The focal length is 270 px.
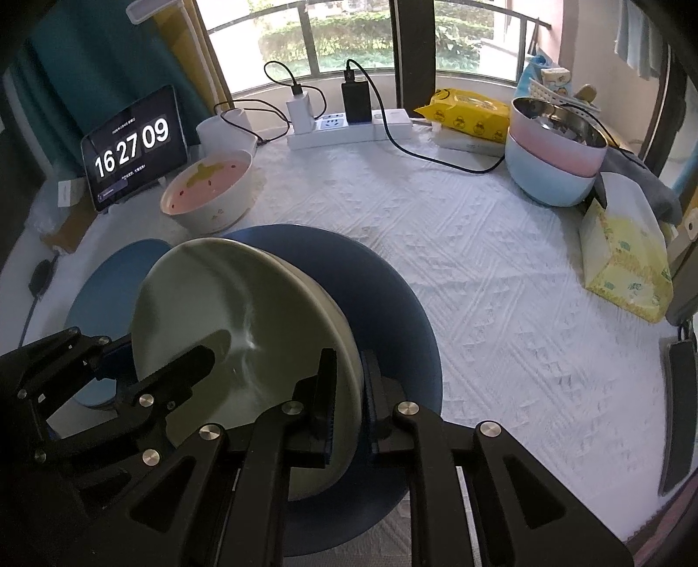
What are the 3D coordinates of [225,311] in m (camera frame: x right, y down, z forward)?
(-0.068, 0.015, 0.142)

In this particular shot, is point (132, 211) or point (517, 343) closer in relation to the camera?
point (517, 343)

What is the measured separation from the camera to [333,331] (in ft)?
0.30

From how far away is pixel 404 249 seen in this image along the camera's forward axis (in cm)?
23.5

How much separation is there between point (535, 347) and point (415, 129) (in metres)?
0.35

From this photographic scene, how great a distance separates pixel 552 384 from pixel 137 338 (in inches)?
10.58

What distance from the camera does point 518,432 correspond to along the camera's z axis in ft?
0.44

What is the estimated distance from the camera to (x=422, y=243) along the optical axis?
0.24 m

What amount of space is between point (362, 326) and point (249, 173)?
0.22 metres

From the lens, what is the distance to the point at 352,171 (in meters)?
0.32

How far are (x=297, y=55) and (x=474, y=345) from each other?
201.3 cm

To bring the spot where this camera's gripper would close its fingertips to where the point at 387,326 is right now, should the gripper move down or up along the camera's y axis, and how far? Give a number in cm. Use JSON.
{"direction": "up", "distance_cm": 1.8}

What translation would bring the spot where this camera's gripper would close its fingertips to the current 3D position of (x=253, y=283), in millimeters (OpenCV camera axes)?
(-50, -37, 9)

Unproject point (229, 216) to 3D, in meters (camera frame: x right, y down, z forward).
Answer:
(-0.123, -0.073, 0.260)

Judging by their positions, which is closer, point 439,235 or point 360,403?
point 360,403

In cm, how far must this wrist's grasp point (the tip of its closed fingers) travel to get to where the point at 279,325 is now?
4.3

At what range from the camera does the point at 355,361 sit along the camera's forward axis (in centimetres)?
9.7

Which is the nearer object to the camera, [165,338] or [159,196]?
[165,338]

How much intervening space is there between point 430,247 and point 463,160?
0.17 m

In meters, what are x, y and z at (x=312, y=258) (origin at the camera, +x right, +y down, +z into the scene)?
(-0.017, -0.014, 0.138)

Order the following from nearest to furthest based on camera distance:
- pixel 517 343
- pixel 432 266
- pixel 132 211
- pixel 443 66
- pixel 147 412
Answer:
1. pixel 147 412
2. pixel 517 343
3. pixel 432 266
4. pixel 132 211
5. pixel 443 66

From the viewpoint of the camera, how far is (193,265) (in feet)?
0.38

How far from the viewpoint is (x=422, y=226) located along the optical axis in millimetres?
247

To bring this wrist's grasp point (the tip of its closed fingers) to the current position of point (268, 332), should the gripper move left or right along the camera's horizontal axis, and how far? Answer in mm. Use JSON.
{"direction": "left", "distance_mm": 45}

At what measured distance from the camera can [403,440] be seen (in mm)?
69

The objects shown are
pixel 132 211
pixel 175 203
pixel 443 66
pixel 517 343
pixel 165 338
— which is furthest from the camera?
pixel 443 66

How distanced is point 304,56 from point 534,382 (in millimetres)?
2047
